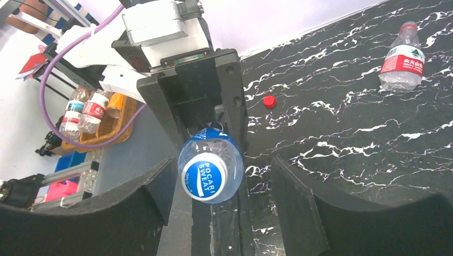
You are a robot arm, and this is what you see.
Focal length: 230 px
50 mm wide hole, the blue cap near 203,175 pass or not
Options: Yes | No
Yes
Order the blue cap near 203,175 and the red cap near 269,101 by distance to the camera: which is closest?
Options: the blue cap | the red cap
the blue cap
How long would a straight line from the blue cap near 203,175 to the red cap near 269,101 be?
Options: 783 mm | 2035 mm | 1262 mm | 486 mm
486 mm
